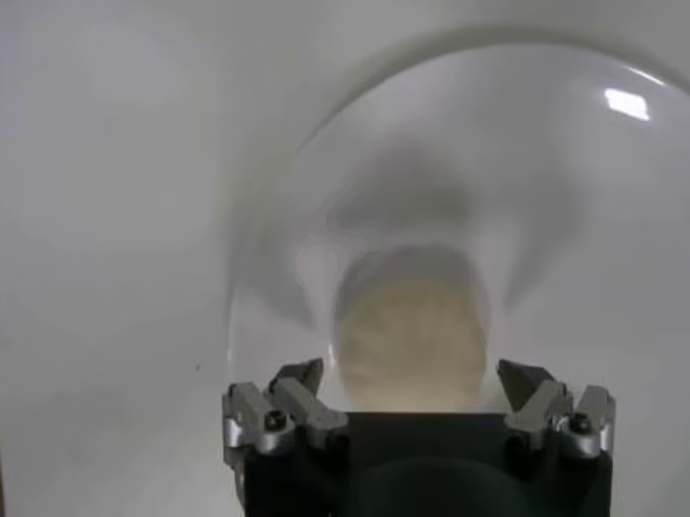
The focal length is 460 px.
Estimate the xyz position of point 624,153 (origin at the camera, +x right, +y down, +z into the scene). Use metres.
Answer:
(0.151, -0.057, 0.234)

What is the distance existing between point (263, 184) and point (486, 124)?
0.411 feet

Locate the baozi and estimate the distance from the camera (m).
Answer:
(412, 328), 0.264 m

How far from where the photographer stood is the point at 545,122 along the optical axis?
0.233 m

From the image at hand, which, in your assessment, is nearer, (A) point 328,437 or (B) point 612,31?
(A) point 328,437

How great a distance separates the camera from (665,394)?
25.1cm

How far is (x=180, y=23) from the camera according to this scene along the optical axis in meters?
0.259

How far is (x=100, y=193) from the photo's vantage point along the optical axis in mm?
266

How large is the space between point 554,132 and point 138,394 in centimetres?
27.0

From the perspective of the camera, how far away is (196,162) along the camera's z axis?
262 millimetres

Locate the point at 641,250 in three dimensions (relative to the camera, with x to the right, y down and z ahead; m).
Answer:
(0.168, -0.004, 0.245)

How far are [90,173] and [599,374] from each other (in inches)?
12.11

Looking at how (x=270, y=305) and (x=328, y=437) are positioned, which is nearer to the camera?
(x=328, y=437)

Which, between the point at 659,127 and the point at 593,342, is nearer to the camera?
the point at 659,127

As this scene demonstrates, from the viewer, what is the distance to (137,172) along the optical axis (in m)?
0.264

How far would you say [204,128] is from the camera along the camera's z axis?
10.26 inches

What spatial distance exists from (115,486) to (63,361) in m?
0.076

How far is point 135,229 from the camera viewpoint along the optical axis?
0.265m
